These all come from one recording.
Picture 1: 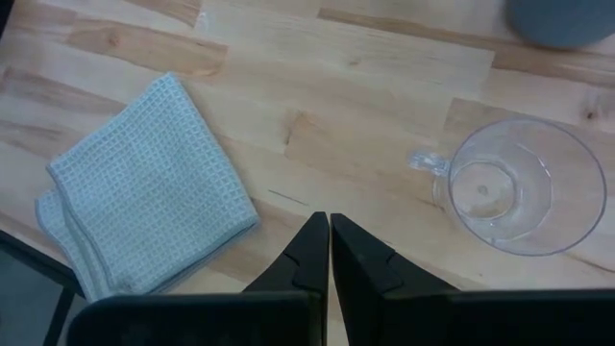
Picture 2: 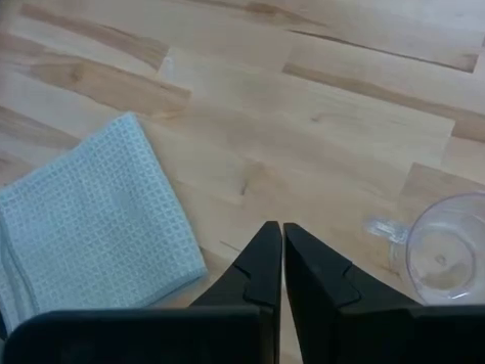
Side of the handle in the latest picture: right.
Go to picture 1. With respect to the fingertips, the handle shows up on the right side of the frame.
